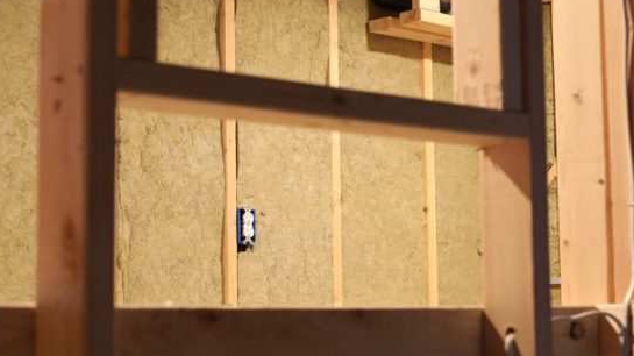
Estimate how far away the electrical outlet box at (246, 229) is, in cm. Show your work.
Endpoints: (246, 207), (246, 251)
Physical size ≈ 19.8 cm
Size in the image = 251 − 207 = 44 px
Focal length ≈ 1300 px
Depth = focal length × physical size ÷ size in the image = 1300 × 19.8 ÷ 44 = 585.0 cm
